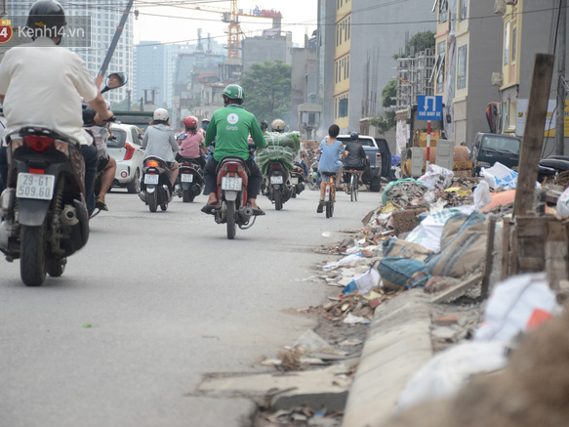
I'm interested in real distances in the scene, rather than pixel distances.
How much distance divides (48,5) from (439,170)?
34.8ft

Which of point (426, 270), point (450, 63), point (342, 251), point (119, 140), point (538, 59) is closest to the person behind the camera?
point (538, 59)

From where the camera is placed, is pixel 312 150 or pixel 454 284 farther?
pixel 312 150

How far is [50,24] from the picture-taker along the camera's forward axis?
297 inches

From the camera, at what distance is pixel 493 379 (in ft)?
5.99

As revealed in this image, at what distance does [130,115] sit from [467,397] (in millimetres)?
39262

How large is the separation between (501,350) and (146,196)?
14.8 metres

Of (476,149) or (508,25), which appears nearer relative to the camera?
(476,149)

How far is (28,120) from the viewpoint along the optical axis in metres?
7.16

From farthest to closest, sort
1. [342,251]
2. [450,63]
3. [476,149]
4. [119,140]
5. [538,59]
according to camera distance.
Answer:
[450,63]
[476,149]
[119,140]
[342,251]
[538,59]

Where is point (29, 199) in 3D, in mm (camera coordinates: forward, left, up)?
(7014, 1858, 100)

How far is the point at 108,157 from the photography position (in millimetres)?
11707

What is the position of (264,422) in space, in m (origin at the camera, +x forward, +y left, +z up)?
(3.96, 0.08, -0.86)

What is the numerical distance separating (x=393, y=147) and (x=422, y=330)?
69.8 m

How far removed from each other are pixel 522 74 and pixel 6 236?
1398 inches

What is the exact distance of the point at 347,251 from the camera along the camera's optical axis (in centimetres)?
1077

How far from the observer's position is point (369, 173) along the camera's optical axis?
32.6 meters

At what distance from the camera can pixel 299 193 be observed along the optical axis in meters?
27.6

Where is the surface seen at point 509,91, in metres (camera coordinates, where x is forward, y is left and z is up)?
(41.91, -9.85, 5.33)

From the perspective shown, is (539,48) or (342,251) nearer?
(342,251)

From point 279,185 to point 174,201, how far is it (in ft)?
11.4

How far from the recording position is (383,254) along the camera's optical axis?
30.2ft

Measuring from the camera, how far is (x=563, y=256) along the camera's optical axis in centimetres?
504
